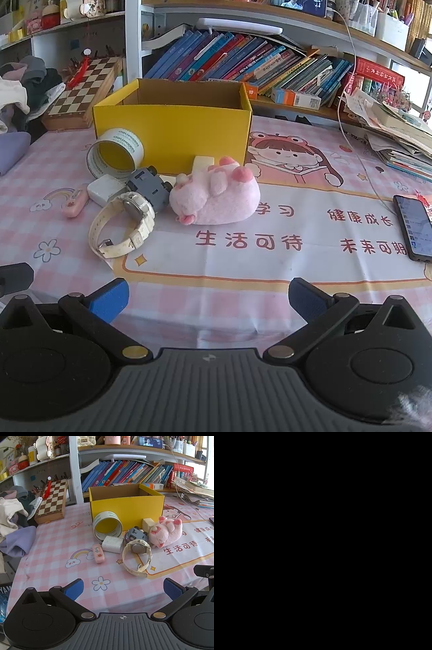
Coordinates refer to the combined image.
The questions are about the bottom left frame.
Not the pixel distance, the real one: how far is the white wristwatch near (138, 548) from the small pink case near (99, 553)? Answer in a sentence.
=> The real-world distance between the white wristwatch near (138, 548) and the small pink case near (99, 553) is approximately 9.9 centimetres.
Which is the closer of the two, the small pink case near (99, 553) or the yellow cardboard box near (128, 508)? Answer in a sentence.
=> The small pink case near (99, 553) and the yellow cardboard box near (128, 508) differ in depth, and the closer of them is the small pink case.
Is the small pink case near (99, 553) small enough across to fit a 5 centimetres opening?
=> yes
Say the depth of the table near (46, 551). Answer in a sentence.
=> The table near (46, 551) has a depth from the camera of 33.5 centimetres.
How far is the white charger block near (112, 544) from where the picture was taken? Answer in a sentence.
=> The estimated depth of the white charger block near (112, 544) from the camera is 31.7 centimetres.
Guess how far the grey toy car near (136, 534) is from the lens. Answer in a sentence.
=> From where the picture was taken, the grey toy car near (136, 534) is about 31.7 centimetres away.
